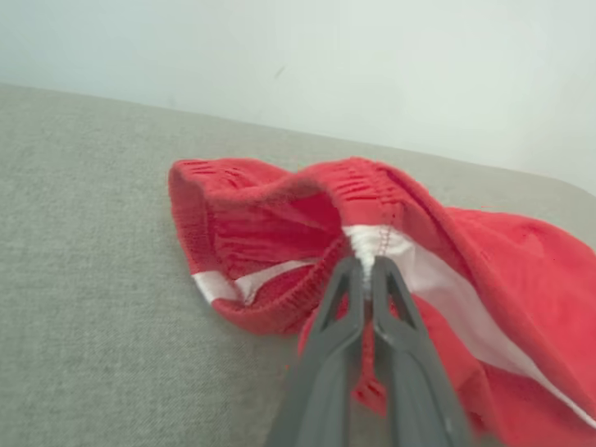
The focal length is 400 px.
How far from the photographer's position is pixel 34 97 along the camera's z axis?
31.1cm

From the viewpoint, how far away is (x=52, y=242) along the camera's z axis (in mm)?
200

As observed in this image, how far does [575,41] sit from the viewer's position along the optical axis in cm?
62.4

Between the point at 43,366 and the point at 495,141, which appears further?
the point at 495,141

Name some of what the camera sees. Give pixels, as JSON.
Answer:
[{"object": "elastic waistband", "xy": [366, 252]}]

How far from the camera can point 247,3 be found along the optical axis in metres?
0.496

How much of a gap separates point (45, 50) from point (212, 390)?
1.545 feet

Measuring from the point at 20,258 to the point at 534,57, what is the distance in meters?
0.731

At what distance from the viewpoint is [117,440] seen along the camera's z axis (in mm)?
140

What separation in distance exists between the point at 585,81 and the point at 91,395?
2.825ft

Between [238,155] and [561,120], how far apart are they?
69.1 cm

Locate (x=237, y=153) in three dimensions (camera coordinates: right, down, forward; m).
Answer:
(-0.046, -0.054, 0.327)

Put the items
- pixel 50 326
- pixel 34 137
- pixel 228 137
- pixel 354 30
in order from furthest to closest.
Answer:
pixel 354 30, pixel 228 137, pixel 34 137, pixel 50 326

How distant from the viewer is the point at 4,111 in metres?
0.284

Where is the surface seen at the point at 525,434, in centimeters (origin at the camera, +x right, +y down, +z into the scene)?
(9.6, 8.9, 14.9)

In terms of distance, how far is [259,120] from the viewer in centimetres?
58.2

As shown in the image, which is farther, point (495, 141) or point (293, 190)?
point (495, 141)

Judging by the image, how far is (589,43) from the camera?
63.2cm
